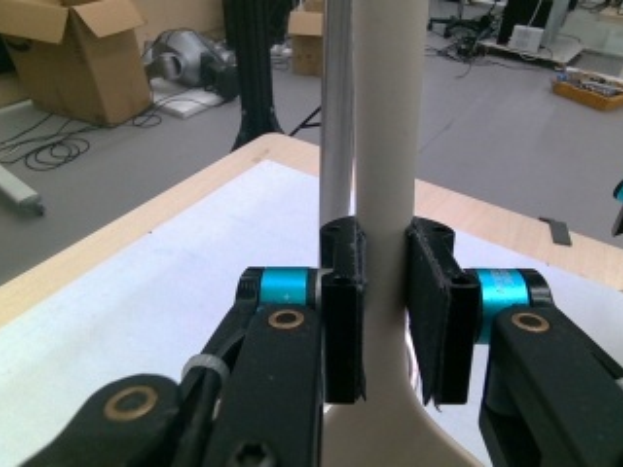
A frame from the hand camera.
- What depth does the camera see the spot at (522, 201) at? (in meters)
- approximately 1.66 metres
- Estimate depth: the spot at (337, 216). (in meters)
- approximately 0.24 metres
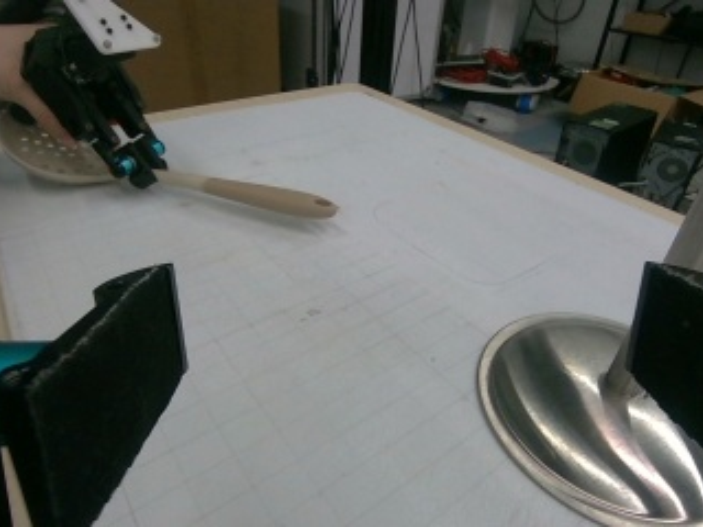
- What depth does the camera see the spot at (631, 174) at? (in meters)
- approximately 1.78 metres
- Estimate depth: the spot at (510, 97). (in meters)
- approximately 2.89 metres
